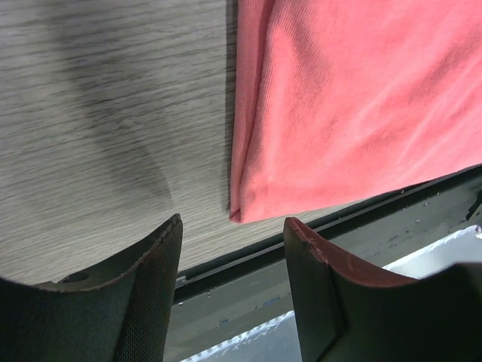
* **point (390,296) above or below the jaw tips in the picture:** Below
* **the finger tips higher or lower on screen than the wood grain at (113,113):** Lower
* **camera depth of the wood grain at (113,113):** 114 millimetres
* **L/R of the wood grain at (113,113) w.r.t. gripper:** Left
